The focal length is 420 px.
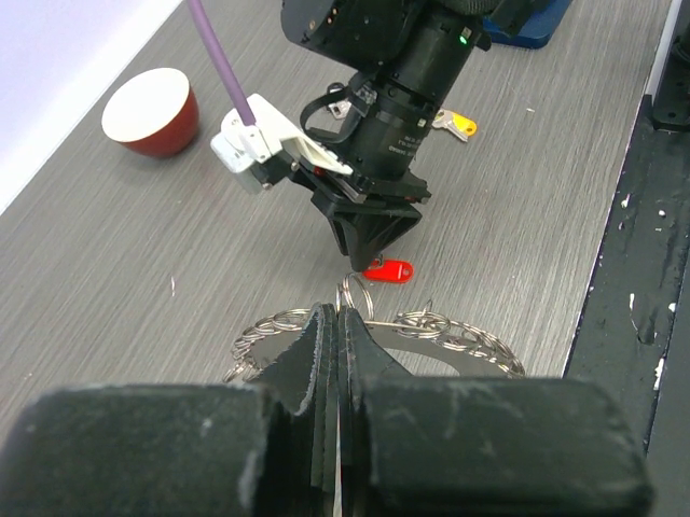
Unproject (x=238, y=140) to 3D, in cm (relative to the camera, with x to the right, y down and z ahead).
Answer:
(-6.1, -6.8, 24.0)

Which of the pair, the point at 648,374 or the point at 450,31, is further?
the point at 648,374

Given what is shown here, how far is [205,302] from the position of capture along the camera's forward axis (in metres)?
0.427

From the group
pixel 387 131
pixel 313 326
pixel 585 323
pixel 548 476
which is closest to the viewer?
pixel 548 476

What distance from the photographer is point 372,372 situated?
0.281 feet

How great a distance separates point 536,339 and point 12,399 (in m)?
0.511

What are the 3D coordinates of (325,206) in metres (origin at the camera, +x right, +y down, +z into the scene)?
(-0.014, -0.036, 0.279)

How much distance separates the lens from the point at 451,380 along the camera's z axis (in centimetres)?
3.4

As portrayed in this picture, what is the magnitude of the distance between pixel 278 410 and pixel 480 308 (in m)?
0.344

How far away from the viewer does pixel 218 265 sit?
444mm

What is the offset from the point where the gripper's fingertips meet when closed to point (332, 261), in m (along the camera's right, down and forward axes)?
(-0.010, -0.018, 0.264)

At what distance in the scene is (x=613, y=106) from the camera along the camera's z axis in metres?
0.418

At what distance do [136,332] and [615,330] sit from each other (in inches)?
17.24

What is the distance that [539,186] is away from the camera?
0.397 meters

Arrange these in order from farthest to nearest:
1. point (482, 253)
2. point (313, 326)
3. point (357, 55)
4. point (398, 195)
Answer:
1. point (482, 253)
2. point (398, 195)
3. point (357, 55)
4. point (313, 326)

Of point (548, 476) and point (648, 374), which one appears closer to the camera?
point (548, 476)

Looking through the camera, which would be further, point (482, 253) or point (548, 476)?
point (482, 253)

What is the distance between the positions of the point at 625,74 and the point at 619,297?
250mm

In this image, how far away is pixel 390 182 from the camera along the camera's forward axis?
11.24 inches

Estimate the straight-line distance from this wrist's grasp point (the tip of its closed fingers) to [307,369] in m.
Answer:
0.063

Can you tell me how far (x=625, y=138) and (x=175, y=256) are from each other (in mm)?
472

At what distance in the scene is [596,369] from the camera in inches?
12.52

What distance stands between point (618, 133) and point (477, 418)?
1.536ft

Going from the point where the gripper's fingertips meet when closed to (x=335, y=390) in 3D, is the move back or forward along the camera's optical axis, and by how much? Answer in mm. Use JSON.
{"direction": "back", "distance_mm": 70}

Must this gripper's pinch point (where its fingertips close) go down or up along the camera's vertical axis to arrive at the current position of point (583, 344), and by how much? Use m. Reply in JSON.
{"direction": "down", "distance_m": 0.047}

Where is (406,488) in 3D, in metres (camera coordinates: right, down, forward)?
(0.004, 0.016, 0.029)

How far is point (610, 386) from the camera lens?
0.311m
